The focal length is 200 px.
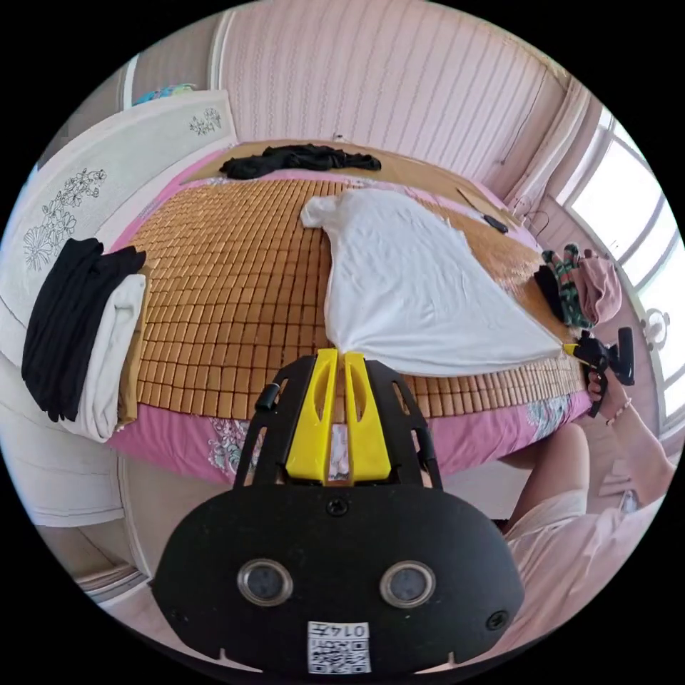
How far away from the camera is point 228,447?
0.27 meters

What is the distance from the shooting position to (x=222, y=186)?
1.982 feet

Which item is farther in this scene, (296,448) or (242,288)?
(242,288)

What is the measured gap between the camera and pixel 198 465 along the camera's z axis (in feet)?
0.83

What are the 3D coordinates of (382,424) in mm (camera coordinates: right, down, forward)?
(15, 30, 77)

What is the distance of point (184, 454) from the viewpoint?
0.25 m

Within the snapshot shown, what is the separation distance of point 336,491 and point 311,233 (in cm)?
57.2

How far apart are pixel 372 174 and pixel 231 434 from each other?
1228 millimetres

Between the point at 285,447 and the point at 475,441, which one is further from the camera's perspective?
the point at 475,441

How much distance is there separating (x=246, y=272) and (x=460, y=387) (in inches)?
20.66

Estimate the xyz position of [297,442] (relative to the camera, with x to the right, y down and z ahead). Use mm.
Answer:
(-17, 34, 69)

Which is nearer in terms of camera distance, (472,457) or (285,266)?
(472,457)

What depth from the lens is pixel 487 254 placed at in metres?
0.63

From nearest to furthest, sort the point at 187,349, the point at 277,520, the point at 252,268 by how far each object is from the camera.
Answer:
the point at 277,520 → the point at 187,349 → the point at 252,268

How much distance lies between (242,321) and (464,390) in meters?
0.46

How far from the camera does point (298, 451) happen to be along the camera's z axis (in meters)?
0.07

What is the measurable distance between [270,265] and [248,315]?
0.14m

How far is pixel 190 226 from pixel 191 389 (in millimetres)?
554

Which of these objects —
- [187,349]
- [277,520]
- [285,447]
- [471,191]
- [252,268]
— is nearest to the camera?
[277,520]

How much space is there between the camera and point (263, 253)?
43.8 centimetres

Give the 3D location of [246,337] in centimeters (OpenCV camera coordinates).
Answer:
(-17.7, -2.2, 34.1)

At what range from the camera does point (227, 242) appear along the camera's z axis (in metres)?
0.45

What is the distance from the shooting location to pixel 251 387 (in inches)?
12.14
